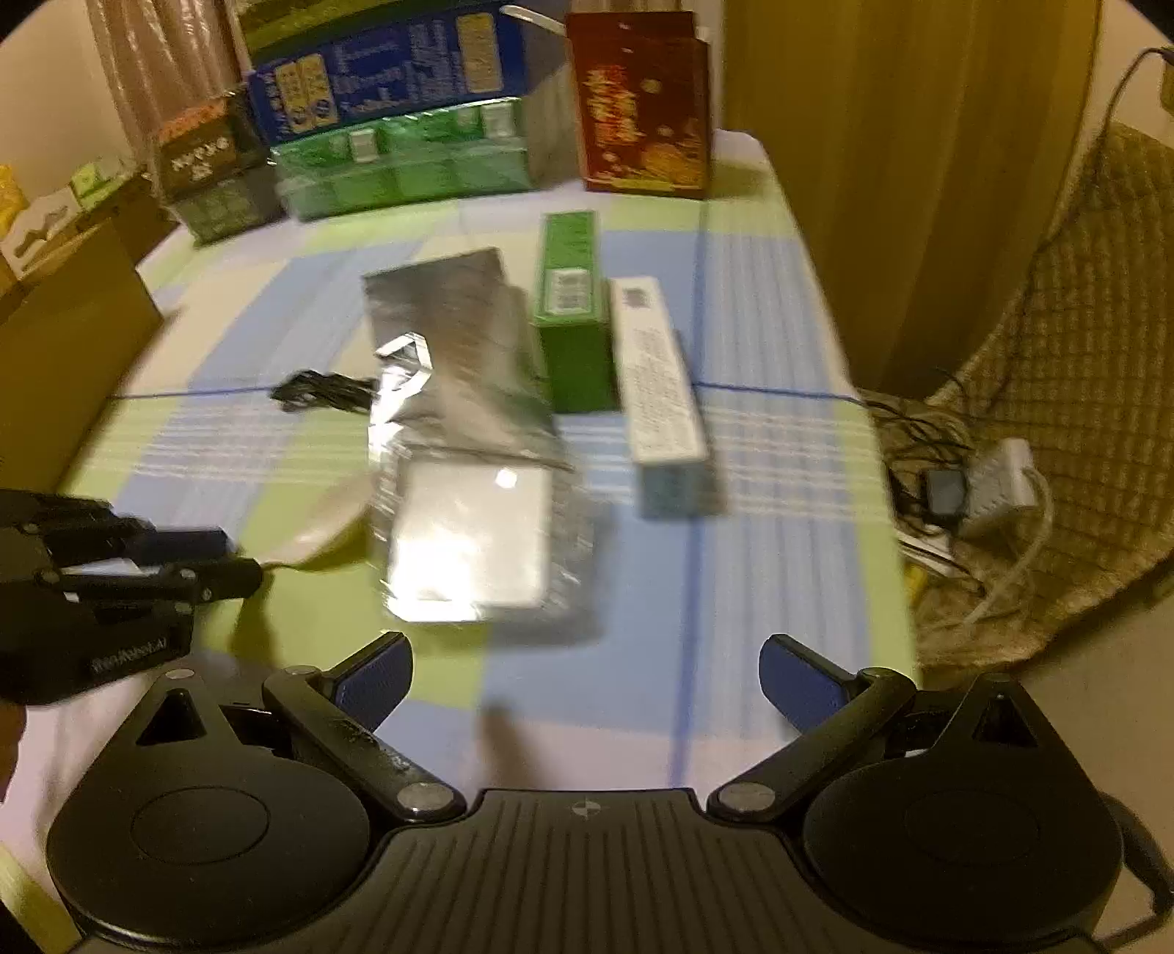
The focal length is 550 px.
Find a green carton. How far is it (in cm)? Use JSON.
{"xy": [572, 329], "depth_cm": 22.9}
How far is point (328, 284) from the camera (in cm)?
38.0
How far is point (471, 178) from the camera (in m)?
0.422
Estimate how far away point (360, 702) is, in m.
0.099
